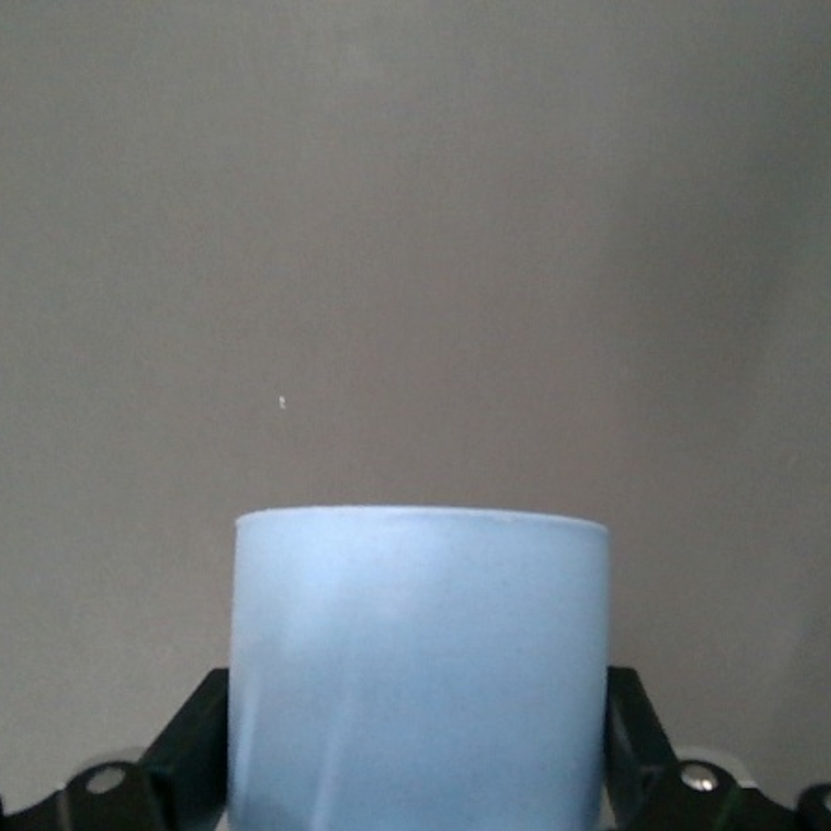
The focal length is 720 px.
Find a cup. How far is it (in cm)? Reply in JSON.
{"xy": [420, 647], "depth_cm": 11.4}
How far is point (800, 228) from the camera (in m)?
0.421
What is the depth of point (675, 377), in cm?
42.9
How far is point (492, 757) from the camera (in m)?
0.115
